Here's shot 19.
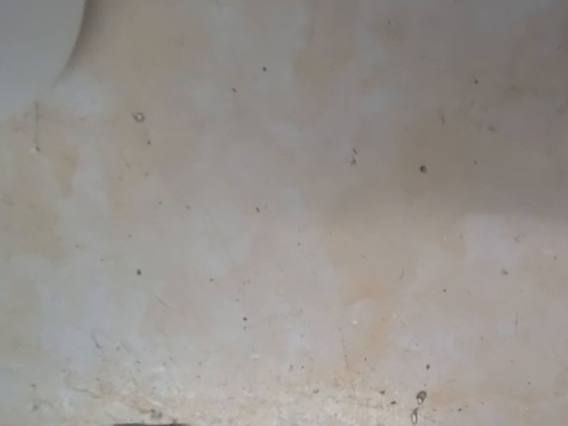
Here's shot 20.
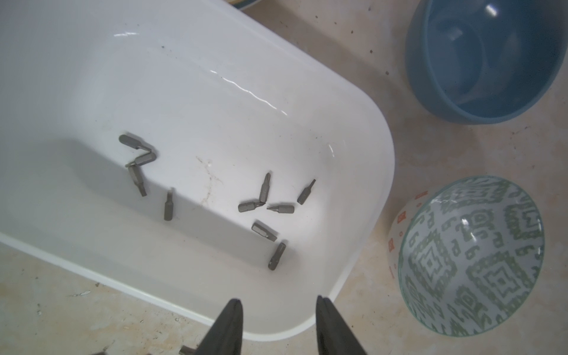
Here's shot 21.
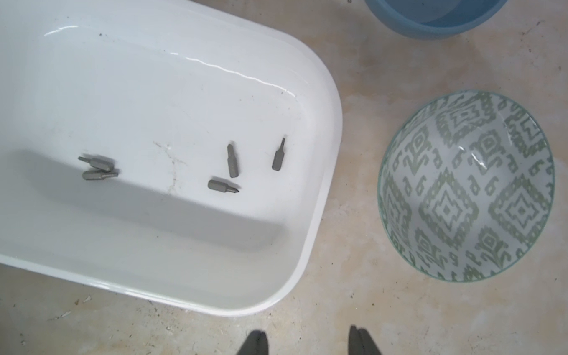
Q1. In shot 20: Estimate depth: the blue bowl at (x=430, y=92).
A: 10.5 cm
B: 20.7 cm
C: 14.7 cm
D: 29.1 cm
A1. C: 14.7 cm

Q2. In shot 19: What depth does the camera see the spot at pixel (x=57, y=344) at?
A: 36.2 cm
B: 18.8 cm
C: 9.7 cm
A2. B: 18.8 cm

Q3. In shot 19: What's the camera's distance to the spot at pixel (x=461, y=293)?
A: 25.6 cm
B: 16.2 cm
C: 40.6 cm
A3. B: 16.2 cm

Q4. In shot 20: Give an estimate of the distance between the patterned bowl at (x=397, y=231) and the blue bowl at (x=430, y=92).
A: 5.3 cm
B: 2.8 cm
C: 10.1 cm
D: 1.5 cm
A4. C: 10.1 cm

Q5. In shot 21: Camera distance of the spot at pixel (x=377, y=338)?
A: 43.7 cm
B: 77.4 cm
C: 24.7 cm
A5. C: 24.7 cm

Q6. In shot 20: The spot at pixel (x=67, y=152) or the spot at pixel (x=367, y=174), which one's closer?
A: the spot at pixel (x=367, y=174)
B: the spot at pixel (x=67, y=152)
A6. A: the spot at pixel (x=367, y=174)

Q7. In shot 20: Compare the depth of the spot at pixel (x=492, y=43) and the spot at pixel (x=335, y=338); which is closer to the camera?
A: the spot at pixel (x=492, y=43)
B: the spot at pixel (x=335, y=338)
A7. B: the spot at pixel (x=335, y=338)

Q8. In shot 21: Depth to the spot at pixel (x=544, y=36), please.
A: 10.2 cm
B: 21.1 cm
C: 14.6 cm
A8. B: 21.1 cm

